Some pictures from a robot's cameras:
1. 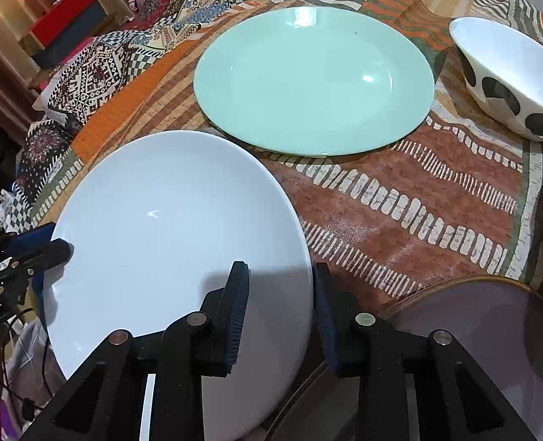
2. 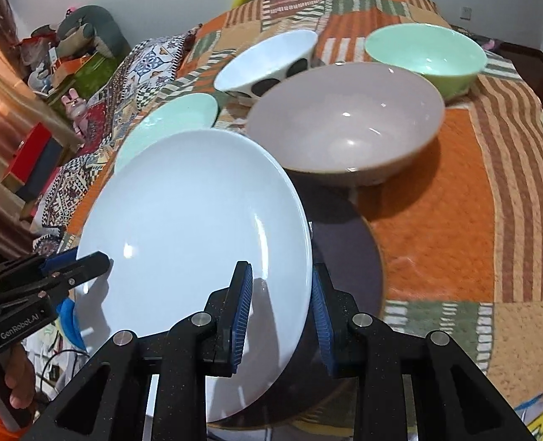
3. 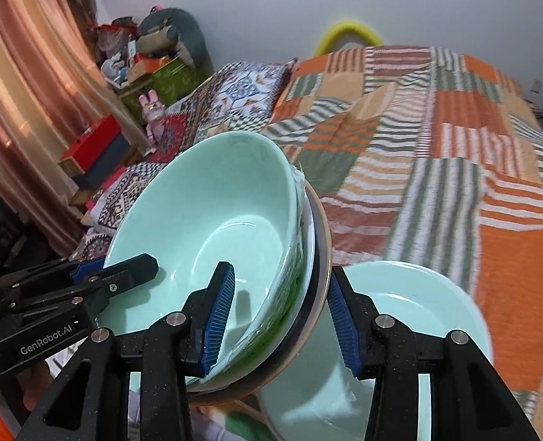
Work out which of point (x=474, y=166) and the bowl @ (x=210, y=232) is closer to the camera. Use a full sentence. Between point (x=474, y=166) and the bowl @ (x=210, y=232), the one closer to the camera is the bowl @ (x=210, y=232).
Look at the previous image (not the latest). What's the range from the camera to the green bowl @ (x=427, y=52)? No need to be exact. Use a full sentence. The estimated depth of the green bowl @ (x=427, y=52) from the camera is 232 millimeters.
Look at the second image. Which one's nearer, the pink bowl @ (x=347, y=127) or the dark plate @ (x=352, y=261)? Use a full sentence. Out of the pink bowl @ (x=347, y=127) and the dark plate @ (x=352, y=261), closest to the camera is the dark plate.
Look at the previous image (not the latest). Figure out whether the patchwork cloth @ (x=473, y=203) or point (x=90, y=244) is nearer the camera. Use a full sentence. Comparing point (x=90, y=244) with the patchwork cloth @ (x=473, y=203), the nearer to the camera is the patchwork cloth @ (x=473, y=203).
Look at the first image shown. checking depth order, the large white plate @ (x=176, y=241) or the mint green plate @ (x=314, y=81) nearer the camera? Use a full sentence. Depth-wise, of the large white plate @ (x=176, y=241) and the mint green plate @ (x=314, y=81), the nearer is the large white plate.
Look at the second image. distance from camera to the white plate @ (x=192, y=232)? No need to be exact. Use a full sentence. Seen from the camera, the white plate @ (x=192, y=232) lies at a depth of 170 millimeters.
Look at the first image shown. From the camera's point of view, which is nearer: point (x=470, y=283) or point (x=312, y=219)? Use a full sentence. Of the two, point (x=470, y=283) and point (x=312, y=219), the one nearest the camera is point (x=470, y=283).
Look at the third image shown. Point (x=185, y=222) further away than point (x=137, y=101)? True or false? false
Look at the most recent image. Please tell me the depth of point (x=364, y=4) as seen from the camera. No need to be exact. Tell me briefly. Along the camera's viewing axis, point (x=364, y=4) is 942 millimeters out.
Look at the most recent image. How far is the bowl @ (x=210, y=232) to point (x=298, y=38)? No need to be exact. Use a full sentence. The 3D distance between the bowl @ (x=210, y=232) and point (x=298, y=38) comes to 1504 millimeters.
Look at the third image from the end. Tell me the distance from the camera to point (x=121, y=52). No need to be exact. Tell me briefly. Point (x=121, y=52) appears at a camera distance of 389 millimeters.
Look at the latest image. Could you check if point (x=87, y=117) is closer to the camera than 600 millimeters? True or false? false
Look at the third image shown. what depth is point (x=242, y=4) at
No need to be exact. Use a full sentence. Relative to the camera, point (x=242, y=4) sits at a depth of 1115 millimeters.
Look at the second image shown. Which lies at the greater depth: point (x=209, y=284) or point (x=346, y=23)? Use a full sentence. Measured from the camera, the farther of point (x=209, y=284) and point (x=346, y=23) is point (x=346, y=23).
